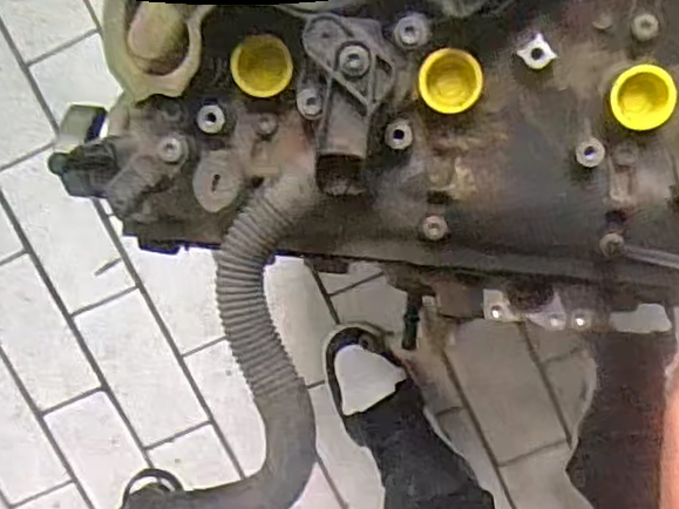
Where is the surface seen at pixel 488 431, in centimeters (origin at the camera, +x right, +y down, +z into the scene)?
(19.3, 22.9, 98.9)

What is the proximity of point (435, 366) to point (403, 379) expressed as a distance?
6.8cm

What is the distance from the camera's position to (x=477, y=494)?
2.811ft

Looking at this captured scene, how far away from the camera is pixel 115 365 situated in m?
1.034

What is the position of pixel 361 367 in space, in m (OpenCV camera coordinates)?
(0.028, 0.139, 0.945)

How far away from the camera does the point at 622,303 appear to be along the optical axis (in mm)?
421

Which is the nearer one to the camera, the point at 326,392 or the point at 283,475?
the point at 283,475

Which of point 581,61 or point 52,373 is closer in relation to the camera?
point 581,61

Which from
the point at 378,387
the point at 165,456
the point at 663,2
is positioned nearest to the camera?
the point at 663,2

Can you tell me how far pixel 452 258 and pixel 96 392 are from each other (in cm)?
76.4

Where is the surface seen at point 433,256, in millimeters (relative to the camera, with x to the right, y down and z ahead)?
(49, 1, 403)

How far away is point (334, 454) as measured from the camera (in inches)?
40.84

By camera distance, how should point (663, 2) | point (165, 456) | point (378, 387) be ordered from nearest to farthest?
point (663, 2)
point (378, 387)
point (165, 456)

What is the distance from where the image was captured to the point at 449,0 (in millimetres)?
332

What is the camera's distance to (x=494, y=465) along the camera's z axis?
99.4cm

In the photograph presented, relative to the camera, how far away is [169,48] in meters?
0.332

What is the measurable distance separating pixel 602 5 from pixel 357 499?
82.8 cm

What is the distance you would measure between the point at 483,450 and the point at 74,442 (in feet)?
1.770

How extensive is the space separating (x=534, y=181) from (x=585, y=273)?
64 millimetres

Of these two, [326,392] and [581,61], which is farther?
[326,392]

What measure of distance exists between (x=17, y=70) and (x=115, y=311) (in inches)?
12.66

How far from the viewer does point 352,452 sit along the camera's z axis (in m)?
1.040

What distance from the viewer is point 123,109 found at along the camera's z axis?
1.280ft
